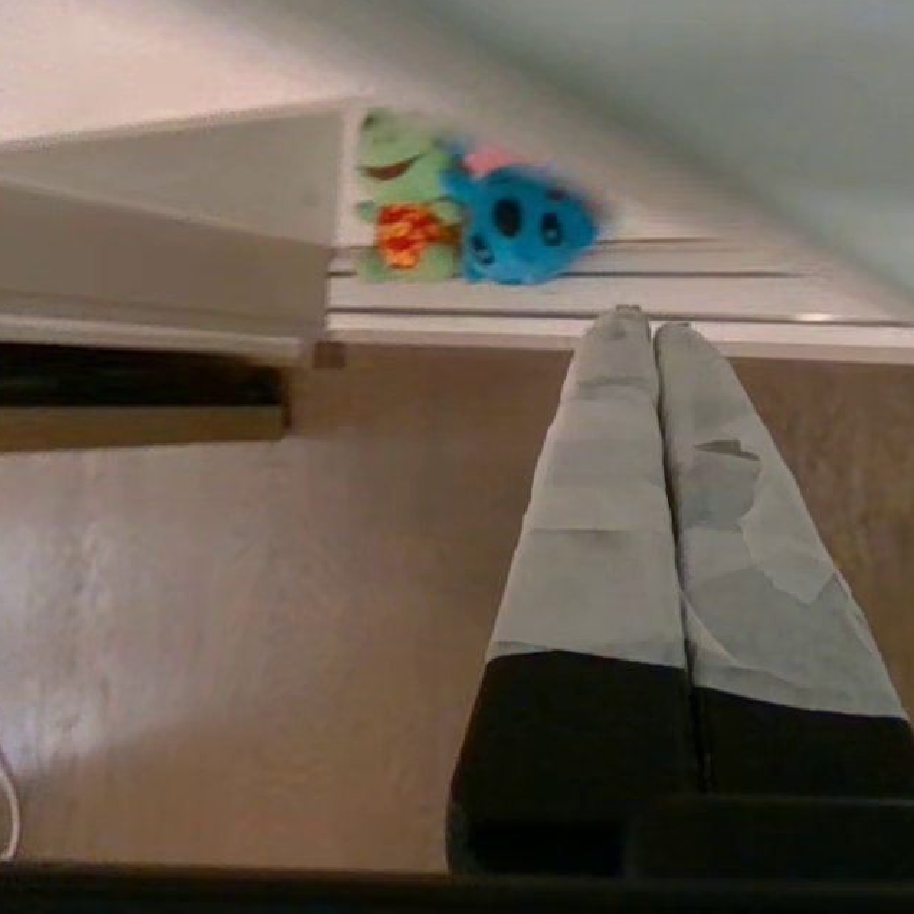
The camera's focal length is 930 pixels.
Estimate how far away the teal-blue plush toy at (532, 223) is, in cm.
85.0
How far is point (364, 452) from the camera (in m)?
1.132
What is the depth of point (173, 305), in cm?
89.4
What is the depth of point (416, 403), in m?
1.096
